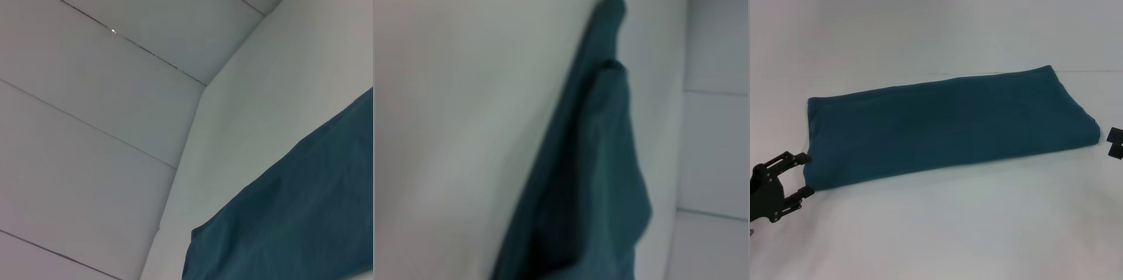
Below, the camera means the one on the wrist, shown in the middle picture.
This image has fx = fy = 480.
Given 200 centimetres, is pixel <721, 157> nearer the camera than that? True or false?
true
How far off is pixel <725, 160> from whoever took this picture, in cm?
114.4 centimetres
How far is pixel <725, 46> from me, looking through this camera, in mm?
969 millimetres
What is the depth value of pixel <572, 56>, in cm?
28.2 centimetres
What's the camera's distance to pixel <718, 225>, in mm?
1245 millimetres
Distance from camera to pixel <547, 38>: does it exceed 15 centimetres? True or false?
true
